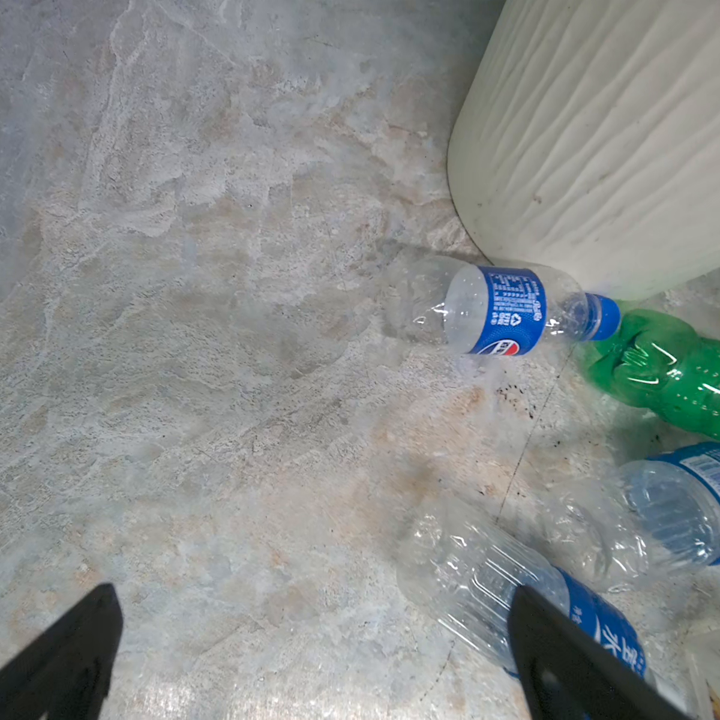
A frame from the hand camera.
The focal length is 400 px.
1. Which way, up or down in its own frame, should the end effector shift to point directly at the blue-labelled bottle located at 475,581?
down
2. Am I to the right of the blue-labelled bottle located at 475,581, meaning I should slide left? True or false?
False.
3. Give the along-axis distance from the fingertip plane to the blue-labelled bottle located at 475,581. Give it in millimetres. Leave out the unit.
106
